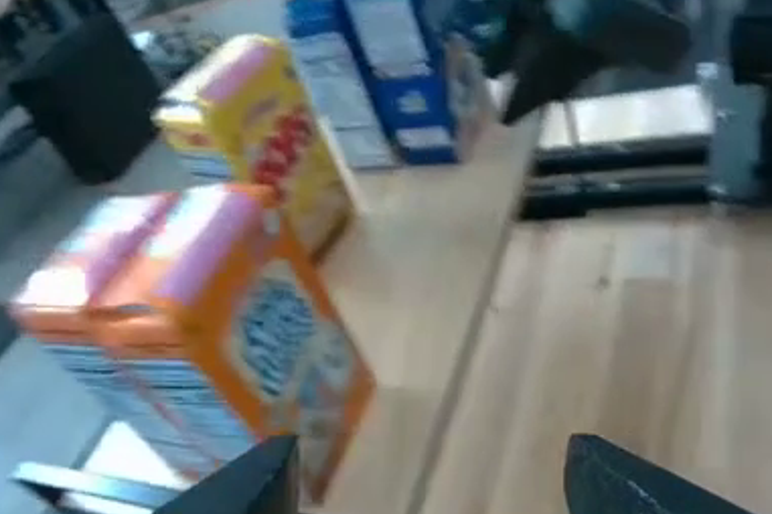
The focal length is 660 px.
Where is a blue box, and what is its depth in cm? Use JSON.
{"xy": [428, 79], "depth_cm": 39.4}
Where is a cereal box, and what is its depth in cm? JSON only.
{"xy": [82, 266], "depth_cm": 25.3}
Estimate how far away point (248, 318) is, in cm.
24.1
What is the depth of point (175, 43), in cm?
391.1
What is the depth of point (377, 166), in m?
0.461
